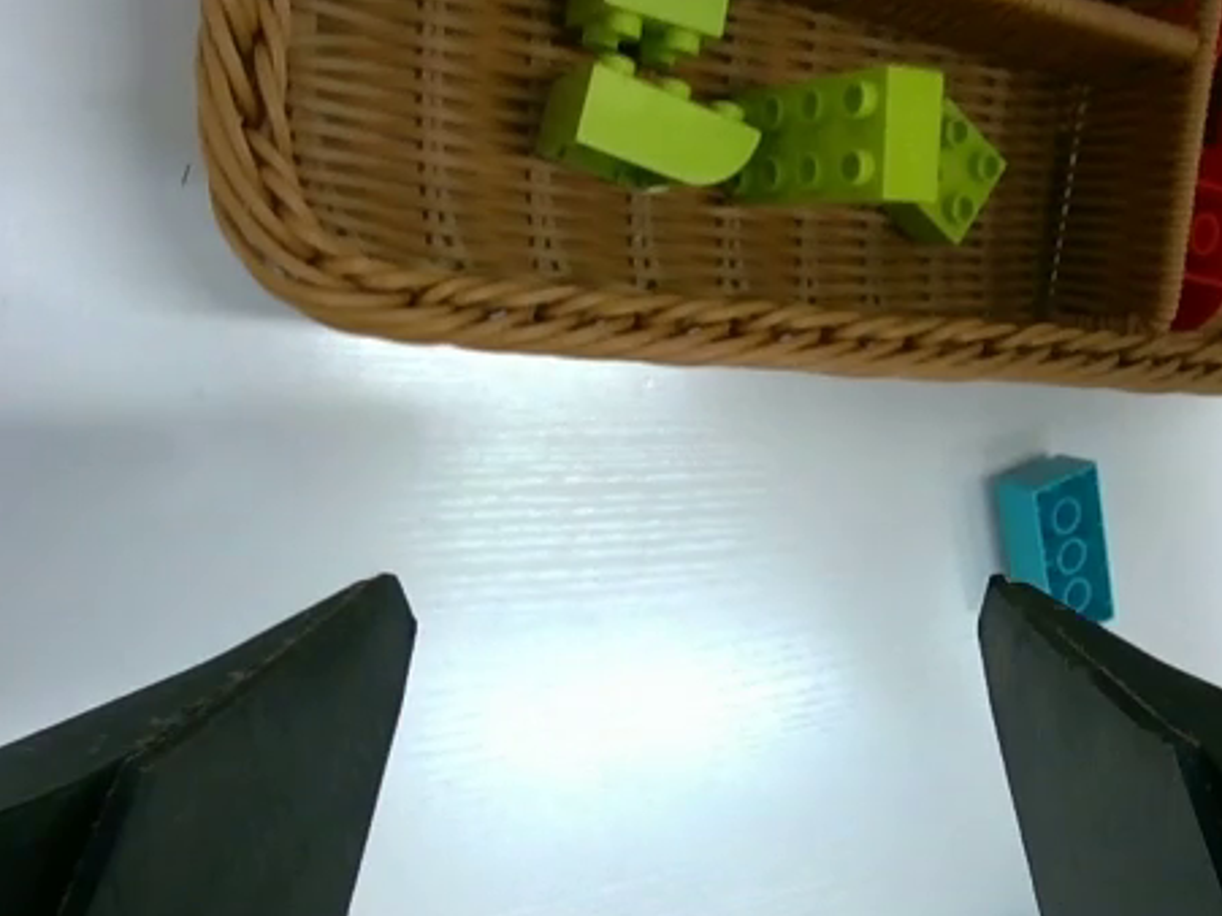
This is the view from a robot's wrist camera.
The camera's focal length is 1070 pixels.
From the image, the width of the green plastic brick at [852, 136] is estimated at 3.0 cm.
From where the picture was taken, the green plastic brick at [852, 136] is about 26.2 cm away.
